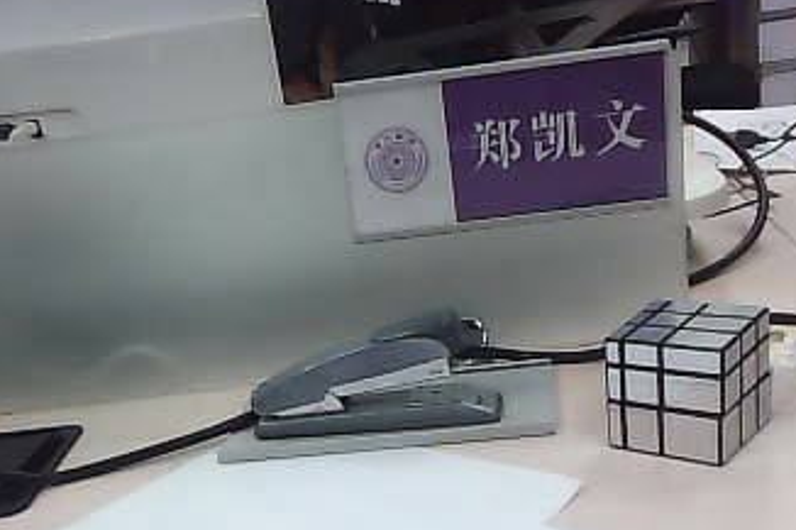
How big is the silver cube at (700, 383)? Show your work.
Real size ≈ 7.7 cm
Edges: (607, 379), (772, 387)
Size in the image = √((772 − 607)² + (387 − 379)²) = 165 px
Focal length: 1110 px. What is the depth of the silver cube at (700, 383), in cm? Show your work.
Distance = focal length × real size ÷ size in the image = 1110 × 7.7 ÷ 165 = 51.8 cm
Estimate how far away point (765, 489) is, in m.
0.48
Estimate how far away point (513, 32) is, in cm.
75.3
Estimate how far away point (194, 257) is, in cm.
67.5
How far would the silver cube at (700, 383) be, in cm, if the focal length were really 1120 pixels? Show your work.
Distance = focal length × real size ÷ size in the image = 1120 × 7.7 ÷ 165 = 52.3 cm
